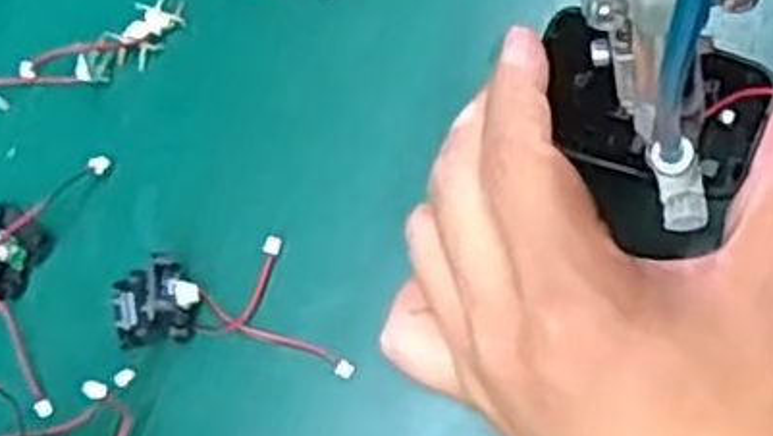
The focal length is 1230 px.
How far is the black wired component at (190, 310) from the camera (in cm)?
37.1
